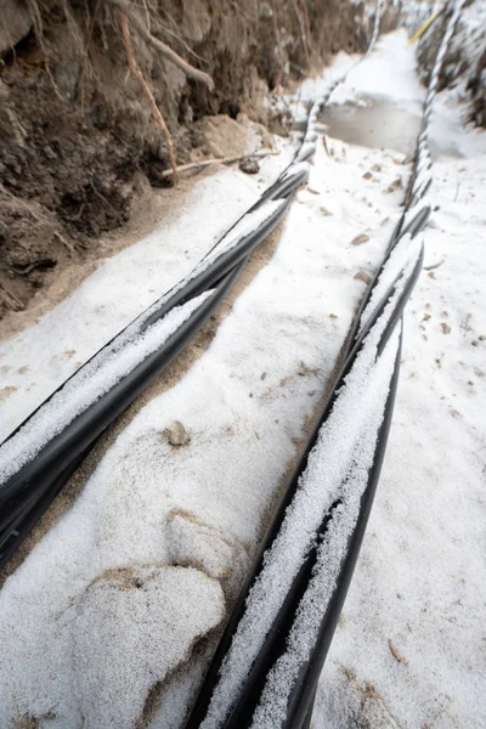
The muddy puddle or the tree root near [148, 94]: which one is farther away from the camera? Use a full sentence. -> Between the muddy puddle and the tree root near [148, 94], the greater distance from the camera belongs to the muddy puddle.
